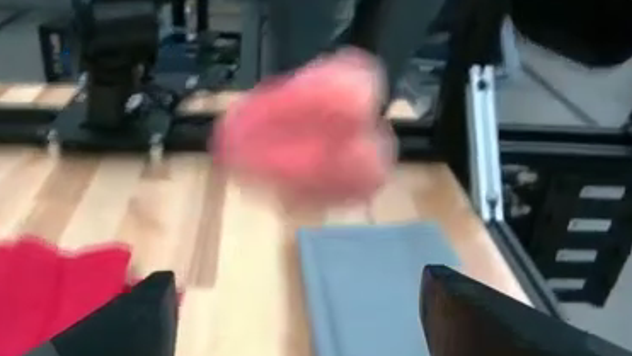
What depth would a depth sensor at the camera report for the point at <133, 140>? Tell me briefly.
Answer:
Estimated at 0.556 meters.
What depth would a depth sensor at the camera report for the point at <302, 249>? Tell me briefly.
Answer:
Estimated at 0.436 meters.
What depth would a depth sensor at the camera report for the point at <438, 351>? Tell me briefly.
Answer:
Estimated at 0.100 meters.
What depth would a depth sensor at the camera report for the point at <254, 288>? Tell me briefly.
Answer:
Estimated at 0.402 meters.
